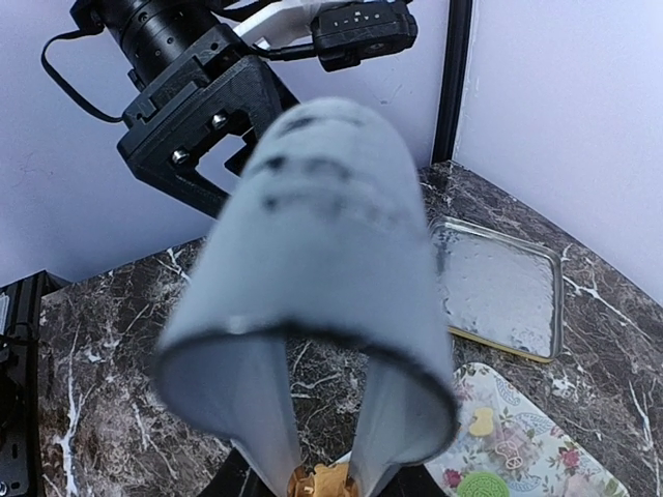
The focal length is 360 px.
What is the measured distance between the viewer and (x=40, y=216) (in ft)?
1.174

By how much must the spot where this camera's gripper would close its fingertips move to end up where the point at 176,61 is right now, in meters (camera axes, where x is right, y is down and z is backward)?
(-0.061, -0.130, -0.032)

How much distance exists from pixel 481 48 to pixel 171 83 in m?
0.576

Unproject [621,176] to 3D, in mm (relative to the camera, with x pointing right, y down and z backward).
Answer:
(420, -102, -368)

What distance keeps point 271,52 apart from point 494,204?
1.494 ft

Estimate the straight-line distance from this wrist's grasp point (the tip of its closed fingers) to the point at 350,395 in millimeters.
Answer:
203

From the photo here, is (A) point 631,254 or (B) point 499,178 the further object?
(B) point 499,178

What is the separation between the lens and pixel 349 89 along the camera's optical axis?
0.495 m

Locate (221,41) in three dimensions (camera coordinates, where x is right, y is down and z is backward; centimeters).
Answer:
(-4.1, -8.4, -12.3)

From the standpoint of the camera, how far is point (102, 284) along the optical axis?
1.245 feet

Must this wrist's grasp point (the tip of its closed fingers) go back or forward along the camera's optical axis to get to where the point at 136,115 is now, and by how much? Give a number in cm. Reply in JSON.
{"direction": "forward", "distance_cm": 3.7}

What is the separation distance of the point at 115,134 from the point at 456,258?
17.26 inches

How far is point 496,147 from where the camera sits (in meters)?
0.559

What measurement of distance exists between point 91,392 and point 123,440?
0.065m

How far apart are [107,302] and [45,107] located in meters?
0.241

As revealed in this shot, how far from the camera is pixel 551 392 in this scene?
0.875 ft

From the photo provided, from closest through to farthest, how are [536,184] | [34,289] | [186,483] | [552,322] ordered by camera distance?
[186,483] < [552,322] < [34,289] < [536,184]

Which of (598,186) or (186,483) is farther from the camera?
(598,186)

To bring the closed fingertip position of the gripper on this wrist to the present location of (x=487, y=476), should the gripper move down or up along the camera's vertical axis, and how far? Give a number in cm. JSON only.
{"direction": "down", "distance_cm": 11.7}

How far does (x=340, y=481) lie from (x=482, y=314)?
12.77 inches

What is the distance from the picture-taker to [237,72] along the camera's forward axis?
0.116 meters

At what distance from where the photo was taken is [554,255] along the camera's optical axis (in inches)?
15.88

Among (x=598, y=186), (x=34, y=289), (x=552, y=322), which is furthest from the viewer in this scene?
(x=598, y=186)

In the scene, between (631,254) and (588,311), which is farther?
(631,254)

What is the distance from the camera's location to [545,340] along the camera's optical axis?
309mm

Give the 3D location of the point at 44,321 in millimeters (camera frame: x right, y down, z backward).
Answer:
(-332, 86, -328)

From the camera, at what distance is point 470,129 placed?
0.595m
